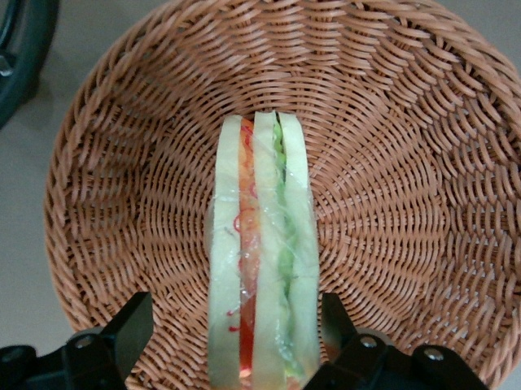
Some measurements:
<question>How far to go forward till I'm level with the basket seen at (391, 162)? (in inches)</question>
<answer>2.3</answer>
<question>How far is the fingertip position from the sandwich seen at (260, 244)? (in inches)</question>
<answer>1.7</answer>
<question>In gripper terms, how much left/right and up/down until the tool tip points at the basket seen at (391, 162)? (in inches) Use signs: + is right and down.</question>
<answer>[+3.9, -2.7]</answer>
